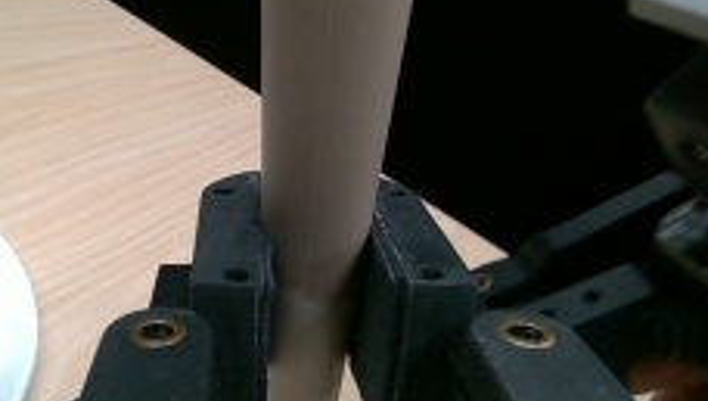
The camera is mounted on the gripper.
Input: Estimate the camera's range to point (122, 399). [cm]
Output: Approximately 6.1 cm
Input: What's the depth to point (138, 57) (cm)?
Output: Approximately 51.8 cm
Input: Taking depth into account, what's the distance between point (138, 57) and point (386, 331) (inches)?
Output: Approximately 19.0 in
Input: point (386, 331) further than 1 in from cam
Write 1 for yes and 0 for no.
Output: 1
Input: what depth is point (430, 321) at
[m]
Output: Approximately 0.083 m
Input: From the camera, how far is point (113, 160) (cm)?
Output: Approximately 39.4 cm
